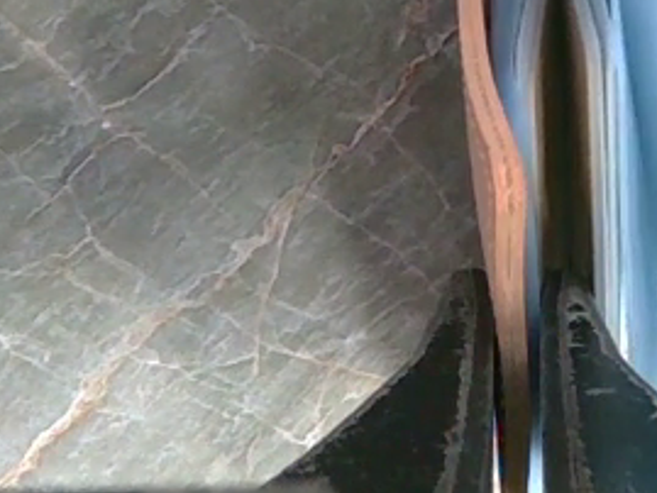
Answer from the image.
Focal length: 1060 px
**Question:** Depth reading at pixel (37,47), in centimeters? No need to be exact.
**Answer:** Approximately 15cm.

**Question:** How far from the camera would you say pixel (25,335) is, in centimeters? No need to be exact.
**Answer:** Approximately 17cm.

**Question:** Which one is farther, camera-wise: pixel (350,379) or pixel (599,313)?
**Answer:** Pixel (350,379).

**Question:** distance from camera to pixel (67,247), in centimeters? No need to be exact.
**Answer:** Approximately 16cm.

**Question:** pixel (194,140) further than 9.6cm from cam
Write 1 for yes and 0 for no.
**Answer:** 1

**Question:** Please report the distance between the lens and pixel (377,174). Answer in centimeters. No need to be exact.
**Answer:** Approximately 18cm.

